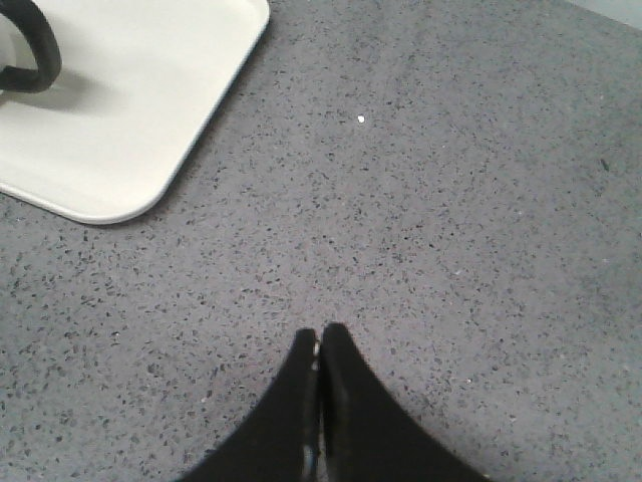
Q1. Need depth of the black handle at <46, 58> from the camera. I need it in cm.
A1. 25.5

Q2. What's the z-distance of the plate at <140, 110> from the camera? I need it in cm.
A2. 30.1

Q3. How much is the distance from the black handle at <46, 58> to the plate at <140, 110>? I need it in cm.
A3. 5.8

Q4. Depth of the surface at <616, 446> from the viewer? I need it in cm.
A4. 25.3

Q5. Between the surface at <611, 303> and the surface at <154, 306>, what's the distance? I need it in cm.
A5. 26.0

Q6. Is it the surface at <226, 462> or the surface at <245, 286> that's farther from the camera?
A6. surface at <245, 286>

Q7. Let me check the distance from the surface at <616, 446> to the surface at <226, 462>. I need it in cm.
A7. 26.2

